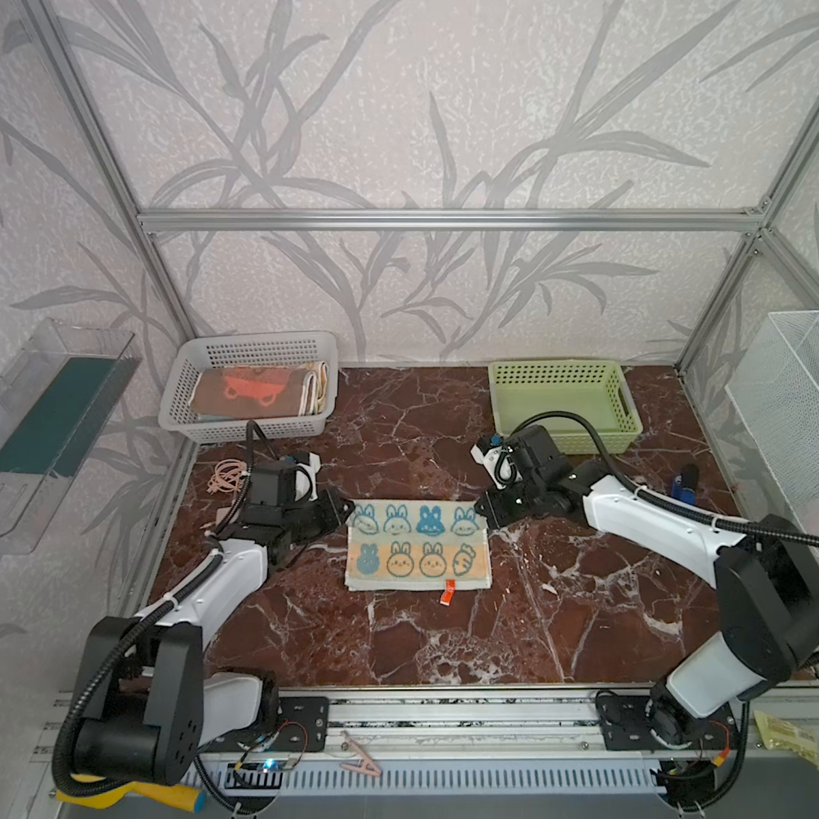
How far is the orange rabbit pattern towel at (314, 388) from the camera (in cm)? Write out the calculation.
Endpoints: (312, 414), (317, 361)
True size ~ 12.3 cm
Size in pixels = sqrt((317 - 312)**2 + (414 - 361)**2) = 53 px
Focal length ~ 500 px
Distance from the camera = focal length * true size / size in pixels = 500 * 12.3 / 53 = 116.0 cm
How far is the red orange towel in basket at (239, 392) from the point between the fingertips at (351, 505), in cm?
40.6
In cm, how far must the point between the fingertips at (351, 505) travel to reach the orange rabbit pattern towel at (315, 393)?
31.0
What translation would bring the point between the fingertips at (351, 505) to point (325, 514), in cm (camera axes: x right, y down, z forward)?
-2.7, -0.5, -10.0
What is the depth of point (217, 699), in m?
0.548
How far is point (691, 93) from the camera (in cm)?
82.9
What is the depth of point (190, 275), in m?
1.084
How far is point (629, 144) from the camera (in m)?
0.884
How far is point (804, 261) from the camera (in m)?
0.900
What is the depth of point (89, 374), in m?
0.785
